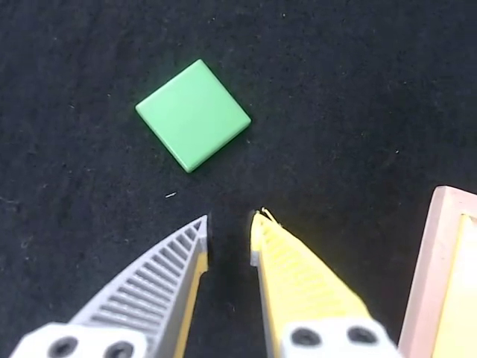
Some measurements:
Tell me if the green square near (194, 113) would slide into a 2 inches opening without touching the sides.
yes

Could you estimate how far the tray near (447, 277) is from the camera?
In camera coordinates, the tray near (447, 277) has a depth of 5.9 inches.

